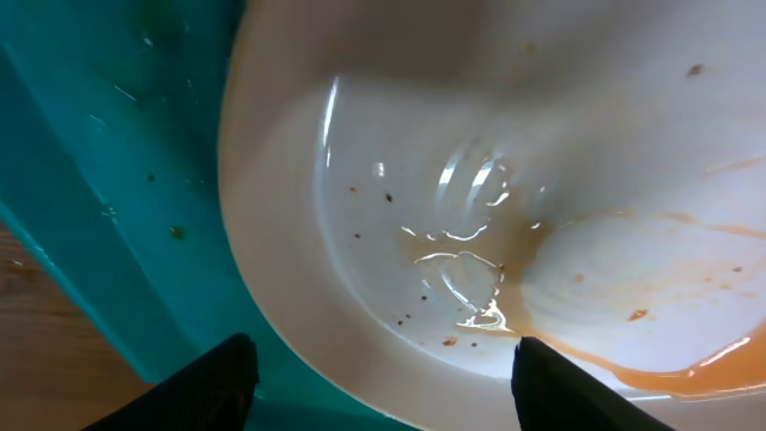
- For alignment with the brown liquid at (733, 371), what lateral step should the arm take?
- It comes to 4.4 inches right.
- How far should I advance the hand so its fingertips are level with the brown liquid at (733, 371)?
- I'd say 0.7 inches.
